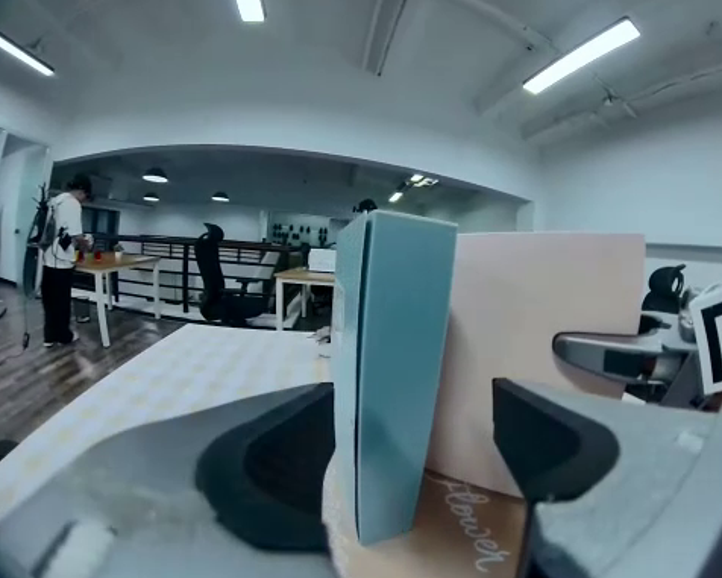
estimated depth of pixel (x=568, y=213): 2.16 meters
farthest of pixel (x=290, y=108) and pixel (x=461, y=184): pixel (x=461, y=184)
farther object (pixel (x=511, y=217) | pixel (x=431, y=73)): pixel (x=511, y=217)
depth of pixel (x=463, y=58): 1.66 meters
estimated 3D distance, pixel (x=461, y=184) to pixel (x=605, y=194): 1.85 meters
